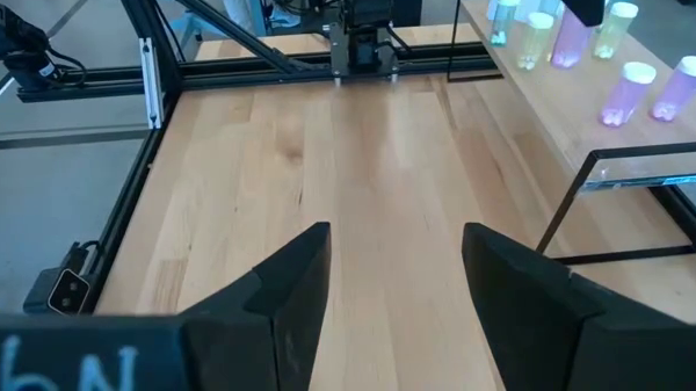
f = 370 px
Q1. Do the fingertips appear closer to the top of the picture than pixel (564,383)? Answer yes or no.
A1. yes

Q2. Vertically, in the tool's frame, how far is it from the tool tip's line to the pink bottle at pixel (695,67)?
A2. up: 0.033 m

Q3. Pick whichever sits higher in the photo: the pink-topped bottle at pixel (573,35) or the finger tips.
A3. the pink-topped bottle at pixel (573,35)

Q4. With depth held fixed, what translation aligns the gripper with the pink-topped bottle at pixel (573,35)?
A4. right: 0.175 m, up: 0.060 m

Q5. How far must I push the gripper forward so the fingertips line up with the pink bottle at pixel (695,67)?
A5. approximately 0.266 m

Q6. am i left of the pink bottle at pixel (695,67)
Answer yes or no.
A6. yes

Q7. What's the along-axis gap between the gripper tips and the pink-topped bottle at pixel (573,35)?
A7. approximately 0.244 m

